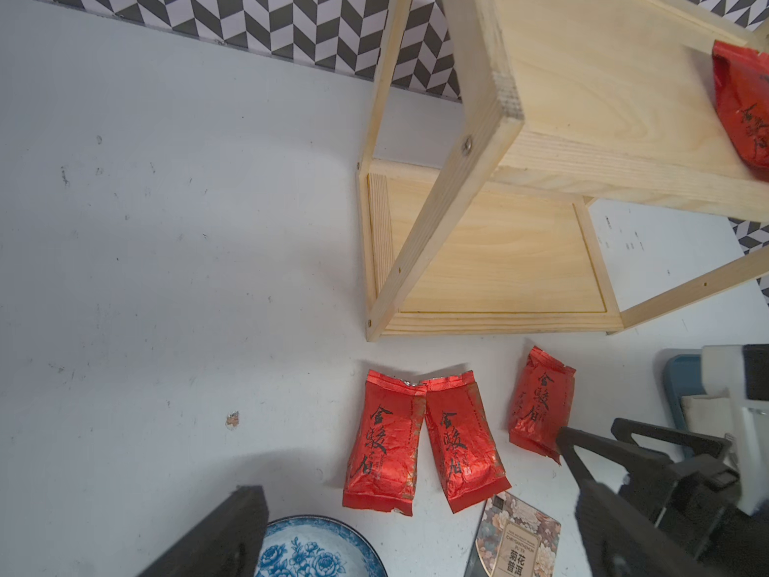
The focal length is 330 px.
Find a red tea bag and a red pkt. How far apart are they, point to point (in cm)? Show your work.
Red tea bag: at (382, 461), depth ~ 25.6 cm
Red pkt: at (471, 470), depth ~ 27.6 cm
Offset in the image plane ~ 7.4 cm
Depth offset = 27.6 - 25.6 = 2.0 cm
Straight-line distance = sqrt(offset in the image plane**2 + depth offset**2) = sqrt(7.4**2 + 2.0**2) = 7.7 cm
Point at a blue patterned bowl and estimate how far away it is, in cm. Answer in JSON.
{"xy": [313, 548], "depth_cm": 23.2}
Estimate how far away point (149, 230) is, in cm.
28.3
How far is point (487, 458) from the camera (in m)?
0.280
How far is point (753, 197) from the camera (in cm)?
18.2
